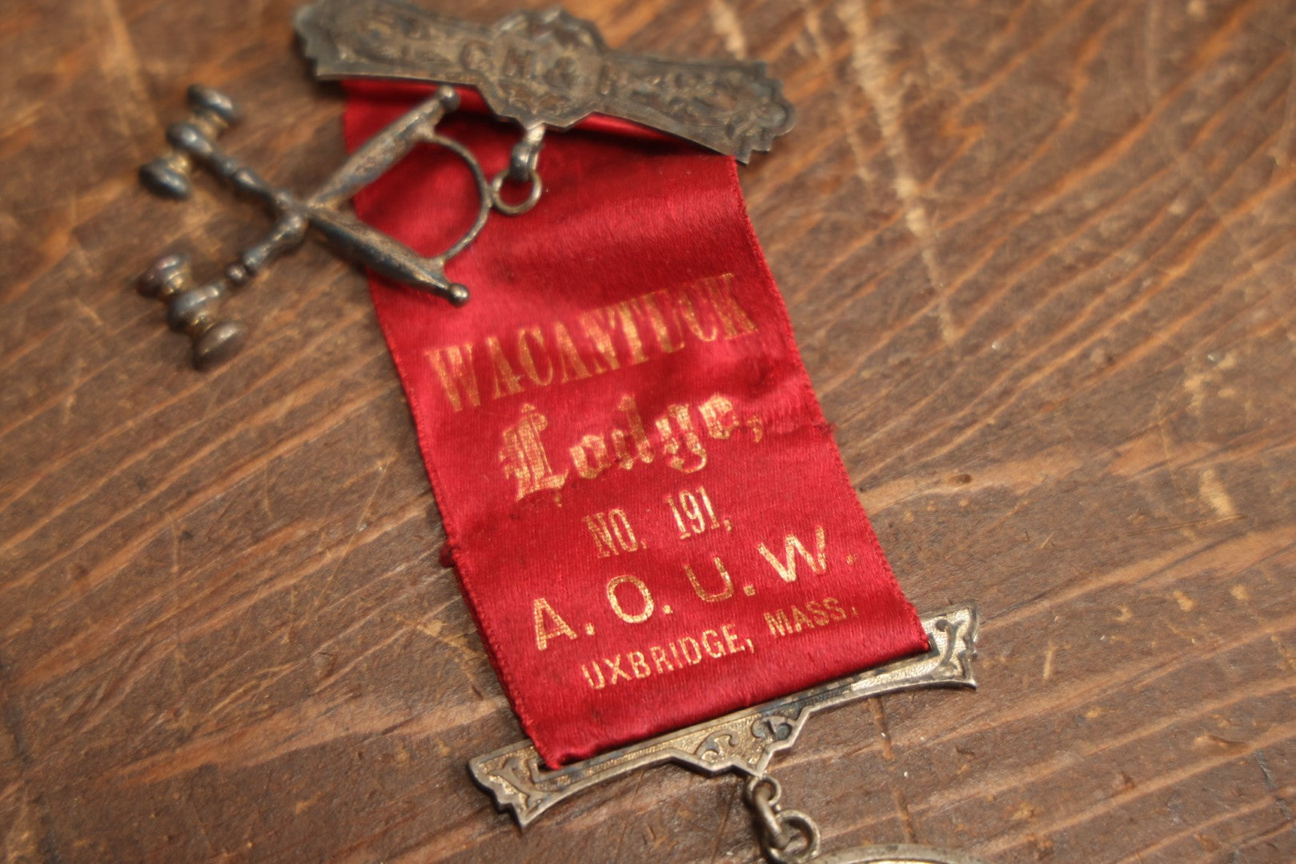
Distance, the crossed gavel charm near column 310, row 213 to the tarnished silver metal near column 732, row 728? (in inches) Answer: 2.6in
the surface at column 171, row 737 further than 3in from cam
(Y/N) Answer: Y
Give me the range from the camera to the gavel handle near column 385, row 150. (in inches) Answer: 6.0in
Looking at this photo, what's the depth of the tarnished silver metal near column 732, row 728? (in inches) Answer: 5.4in
